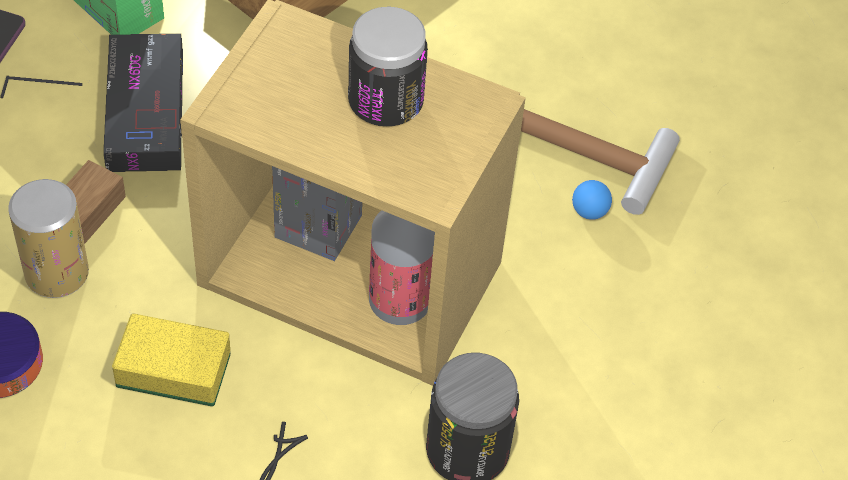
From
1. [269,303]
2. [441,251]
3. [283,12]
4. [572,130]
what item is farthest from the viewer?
[572,130]

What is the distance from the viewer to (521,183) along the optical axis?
6.218 feet

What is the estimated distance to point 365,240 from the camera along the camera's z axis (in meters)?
1.82

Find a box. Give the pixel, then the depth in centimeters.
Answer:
(144,103), 189.2 centimeters

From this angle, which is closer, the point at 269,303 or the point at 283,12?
the point at 283,12

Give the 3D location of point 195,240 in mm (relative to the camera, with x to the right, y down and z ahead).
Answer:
(-229, 1, 1728)

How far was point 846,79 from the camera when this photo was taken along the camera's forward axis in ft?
6.59

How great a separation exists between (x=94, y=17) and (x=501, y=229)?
22.74 inches

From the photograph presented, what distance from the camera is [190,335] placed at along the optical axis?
5.617 feet

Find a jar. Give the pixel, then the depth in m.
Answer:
(472, 417), 1.577 m

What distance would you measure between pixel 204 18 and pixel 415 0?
25.0 cm

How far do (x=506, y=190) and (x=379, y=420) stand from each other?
0.26 meters

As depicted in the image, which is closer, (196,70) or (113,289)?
(113,289)

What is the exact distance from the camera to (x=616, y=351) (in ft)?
5.82

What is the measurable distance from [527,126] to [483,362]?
0.39 m

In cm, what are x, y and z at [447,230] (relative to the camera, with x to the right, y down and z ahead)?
(2.1, -0.8, 152.4)

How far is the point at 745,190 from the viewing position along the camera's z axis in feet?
6.25

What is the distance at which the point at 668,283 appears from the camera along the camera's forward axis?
71.89 inches

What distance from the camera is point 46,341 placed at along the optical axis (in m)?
1.75
